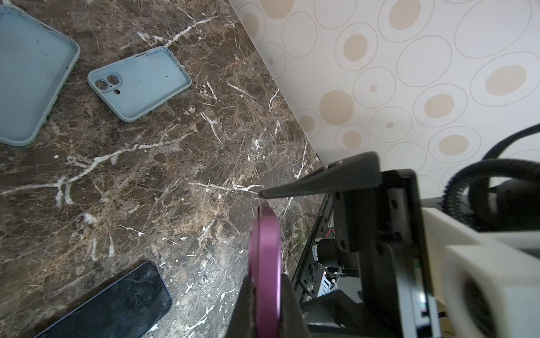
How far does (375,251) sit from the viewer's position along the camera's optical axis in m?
0.138

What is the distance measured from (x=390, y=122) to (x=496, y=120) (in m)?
0.211

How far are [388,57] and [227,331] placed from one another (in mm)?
625

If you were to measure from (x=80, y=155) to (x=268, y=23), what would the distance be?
0.565 metres

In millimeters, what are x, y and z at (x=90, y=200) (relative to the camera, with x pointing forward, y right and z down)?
(245, -221, 36)

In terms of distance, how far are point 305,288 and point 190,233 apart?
0.957ft

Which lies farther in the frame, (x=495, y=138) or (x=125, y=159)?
(x=495, y=138)

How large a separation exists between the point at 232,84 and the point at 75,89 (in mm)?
280

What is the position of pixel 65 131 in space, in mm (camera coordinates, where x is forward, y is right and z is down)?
(245, -252, -44)

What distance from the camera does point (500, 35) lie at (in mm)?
416

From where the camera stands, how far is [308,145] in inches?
25.44

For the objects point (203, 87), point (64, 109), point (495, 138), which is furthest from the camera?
point (495, 138)

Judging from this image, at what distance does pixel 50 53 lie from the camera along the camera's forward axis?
0.820 ft

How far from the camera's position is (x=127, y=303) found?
24.1 centimetres

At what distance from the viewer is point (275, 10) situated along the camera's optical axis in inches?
22.42

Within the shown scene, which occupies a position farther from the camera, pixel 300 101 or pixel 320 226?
pixel 300 101

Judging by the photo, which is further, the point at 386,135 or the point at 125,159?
the point at 386,135

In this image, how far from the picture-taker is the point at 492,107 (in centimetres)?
47.8

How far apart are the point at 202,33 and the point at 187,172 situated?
0.301 metres

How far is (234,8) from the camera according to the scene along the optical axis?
613 millimetres

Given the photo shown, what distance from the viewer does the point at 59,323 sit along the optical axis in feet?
0.657

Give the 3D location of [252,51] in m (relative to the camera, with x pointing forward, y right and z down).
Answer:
(0.556, -0.049, -0.301)

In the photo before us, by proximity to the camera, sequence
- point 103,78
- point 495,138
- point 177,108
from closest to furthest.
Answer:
point 103,78
point 177,108
point 495,138
